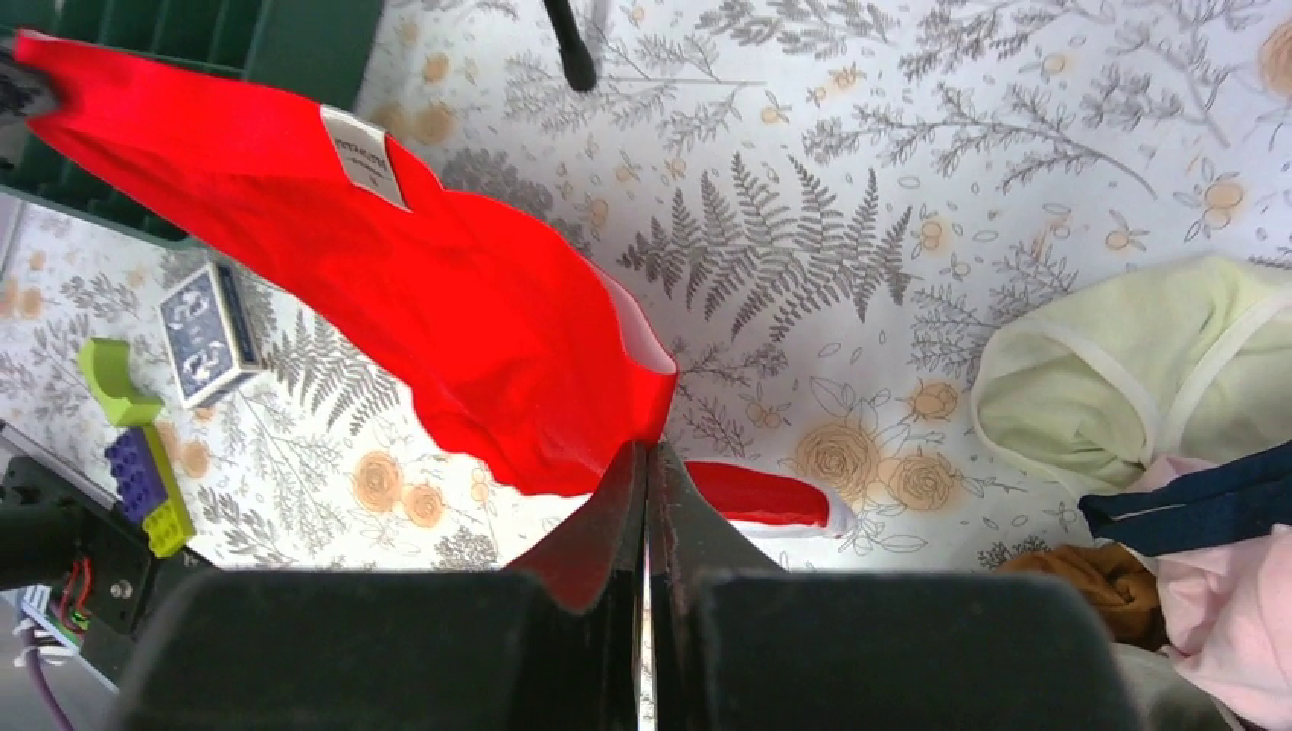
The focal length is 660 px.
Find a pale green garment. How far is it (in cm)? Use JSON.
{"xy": [1137, 373], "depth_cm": 27.0}
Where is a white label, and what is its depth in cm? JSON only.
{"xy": [357, 137], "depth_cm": 23.2}
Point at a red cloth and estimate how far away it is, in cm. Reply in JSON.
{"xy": [212, 159], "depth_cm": 24.9}
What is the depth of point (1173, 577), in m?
0.225
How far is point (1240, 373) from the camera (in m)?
0.266
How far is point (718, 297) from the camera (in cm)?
35.8
